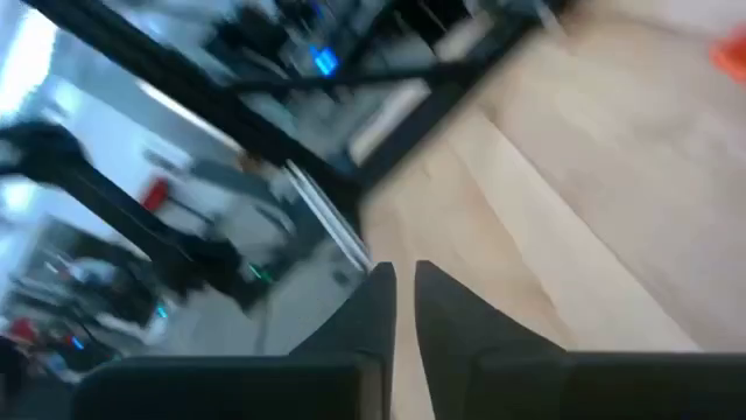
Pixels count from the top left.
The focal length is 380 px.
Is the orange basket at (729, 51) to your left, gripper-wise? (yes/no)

no

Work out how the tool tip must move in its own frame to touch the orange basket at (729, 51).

right by 0.157 m, up by 0.064 m, forward by 0.095 m

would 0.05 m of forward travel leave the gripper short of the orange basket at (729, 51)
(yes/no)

yes

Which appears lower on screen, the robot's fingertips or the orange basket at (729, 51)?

the robot's fingertips

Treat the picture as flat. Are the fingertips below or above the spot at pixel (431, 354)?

above

